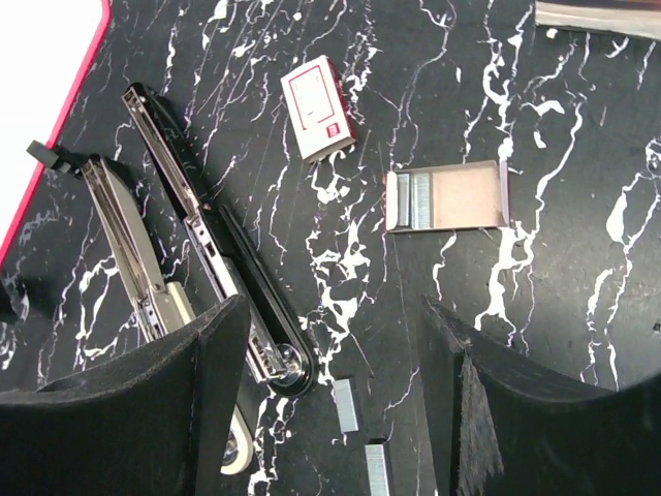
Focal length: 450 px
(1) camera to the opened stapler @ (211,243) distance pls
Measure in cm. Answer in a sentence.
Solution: The opened stapler @ (211,243) has a depth from the camera of 32.8 cm.
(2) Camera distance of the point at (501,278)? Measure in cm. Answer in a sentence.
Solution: The picture puts the point at (501,278) at a depth of 26.3 cm.
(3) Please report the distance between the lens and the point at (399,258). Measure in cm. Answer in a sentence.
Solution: The point at (399,258) lies at roughly 29.2 cm from the camera.
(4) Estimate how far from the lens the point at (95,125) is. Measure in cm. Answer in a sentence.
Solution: Looking through the camera, the point at (95,125) is about 44.1 cm away.
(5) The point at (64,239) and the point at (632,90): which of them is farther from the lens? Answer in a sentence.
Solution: Of the point at (64,239) and the point at (632,90), the more distant from the viewpoint is the point at (64,239).
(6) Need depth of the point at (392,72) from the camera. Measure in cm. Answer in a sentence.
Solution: The point at (392,72) has a depth from the camera of 31.0 cm.
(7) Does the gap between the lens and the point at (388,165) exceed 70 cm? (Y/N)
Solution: N
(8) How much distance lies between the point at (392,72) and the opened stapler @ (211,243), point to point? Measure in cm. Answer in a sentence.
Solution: The direct distance between the point at (392,72) and the opened stapler @ (211,243) works out to 17.6 cm.
